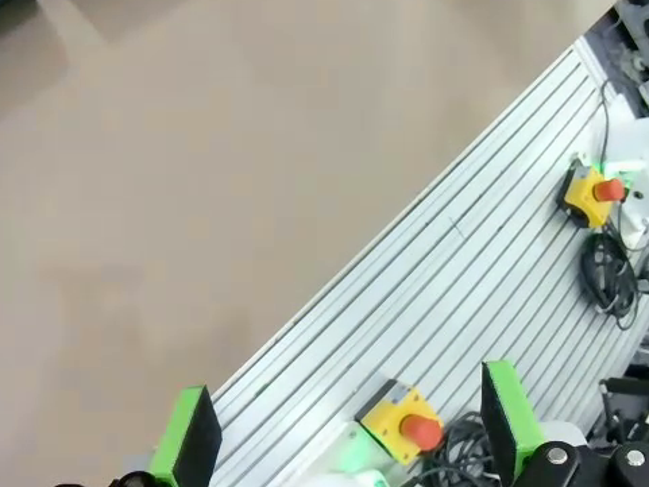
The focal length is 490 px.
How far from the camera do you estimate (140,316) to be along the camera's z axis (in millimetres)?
380

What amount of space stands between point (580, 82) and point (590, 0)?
0.647ft

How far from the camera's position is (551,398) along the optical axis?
2.456 ft

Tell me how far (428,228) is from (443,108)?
0.640 feet

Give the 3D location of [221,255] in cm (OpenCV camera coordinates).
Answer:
(-8.7, 1.0, 41.0)

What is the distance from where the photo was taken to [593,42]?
6.880 ft

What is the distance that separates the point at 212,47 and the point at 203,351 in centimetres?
26.6

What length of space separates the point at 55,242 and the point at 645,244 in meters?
1.019

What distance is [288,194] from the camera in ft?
1.427

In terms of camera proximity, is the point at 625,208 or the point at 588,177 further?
the point at 625,208

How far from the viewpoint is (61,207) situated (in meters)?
0.357

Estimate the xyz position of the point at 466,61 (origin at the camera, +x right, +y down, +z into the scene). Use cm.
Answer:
(16.3, -21.1, 52.7)

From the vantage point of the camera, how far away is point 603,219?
0.725 metres

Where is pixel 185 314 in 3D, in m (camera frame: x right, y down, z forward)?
(-0.115, 0.059, 0.395)

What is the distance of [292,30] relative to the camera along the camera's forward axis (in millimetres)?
443

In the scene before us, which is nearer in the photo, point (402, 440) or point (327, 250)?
point (327, 250)

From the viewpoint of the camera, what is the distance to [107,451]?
1.183 feet

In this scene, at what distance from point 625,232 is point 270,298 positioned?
0.749 m

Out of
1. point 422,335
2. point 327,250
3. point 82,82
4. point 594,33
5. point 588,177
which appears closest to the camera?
point 82,82

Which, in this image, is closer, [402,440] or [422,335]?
[402,440]

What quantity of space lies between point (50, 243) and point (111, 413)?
14.7 centimetres

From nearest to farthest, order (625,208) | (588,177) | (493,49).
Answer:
(493,49) < (588,177) < (625,208)

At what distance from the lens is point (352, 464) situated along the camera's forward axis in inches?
23.49
